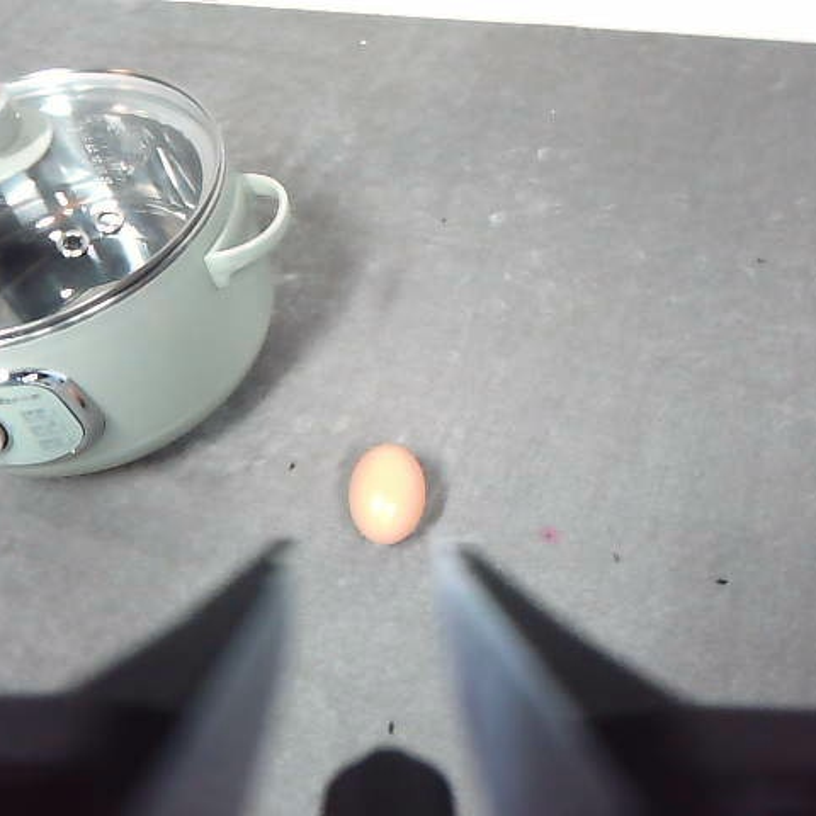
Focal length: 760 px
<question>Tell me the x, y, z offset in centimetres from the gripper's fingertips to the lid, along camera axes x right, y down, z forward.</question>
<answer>-21.6, -15.7, 35.0</answer>
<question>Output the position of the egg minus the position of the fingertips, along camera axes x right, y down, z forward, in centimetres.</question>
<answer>0.4, 2.3, 27.2</answer>
